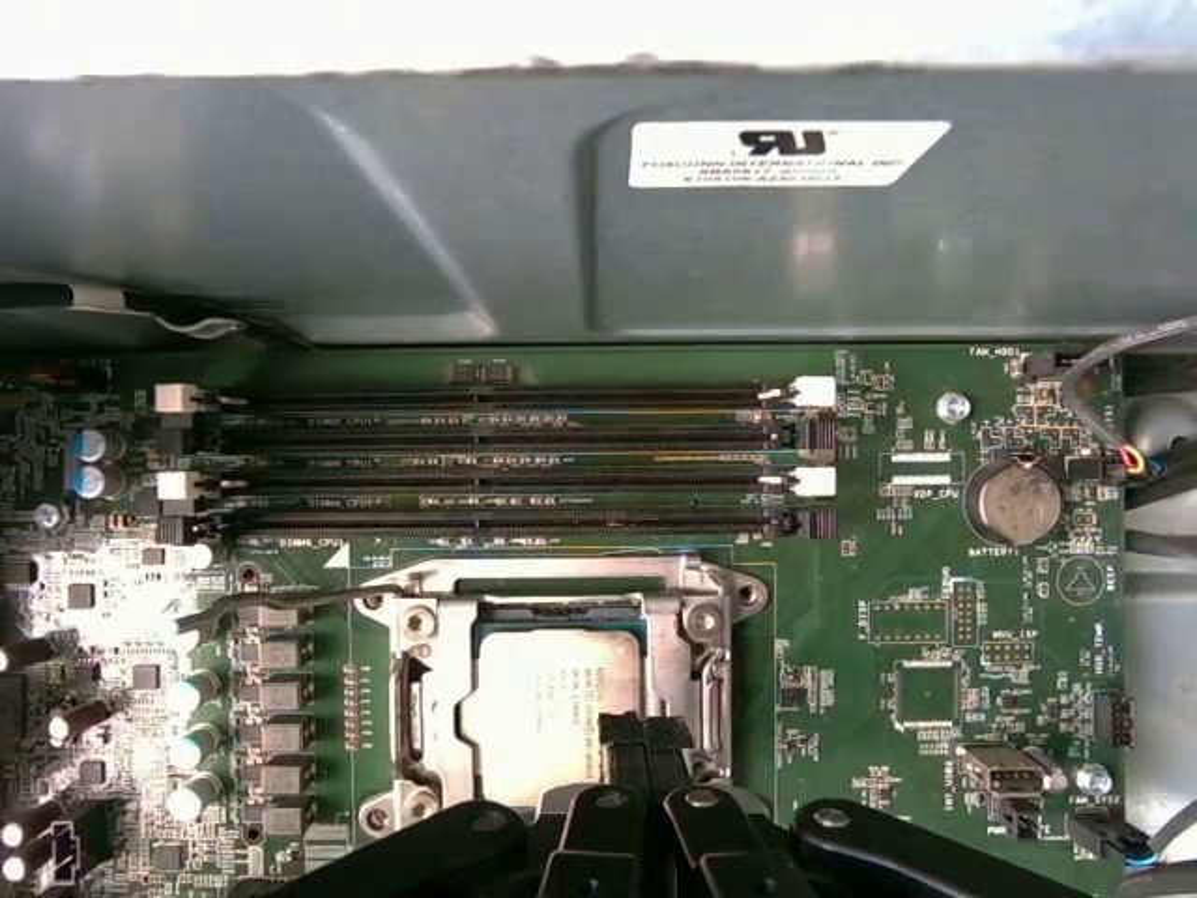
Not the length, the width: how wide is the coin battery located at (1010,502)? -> 2.3 cm
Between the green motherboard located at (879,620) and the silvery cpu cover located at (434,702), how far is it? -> 11.2 cm
